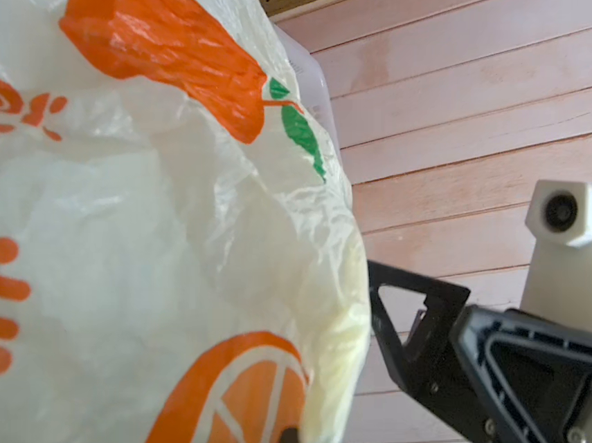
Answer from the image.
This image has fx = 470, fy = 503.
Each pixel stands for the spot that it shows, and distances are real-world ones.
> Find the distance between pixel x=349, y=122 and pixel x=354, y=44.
~4.0 in
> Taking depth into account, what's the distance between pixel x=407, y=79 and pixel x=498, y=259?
~10.1 in
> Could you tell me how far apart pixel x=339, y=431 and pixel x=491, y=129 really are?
~23.1 in
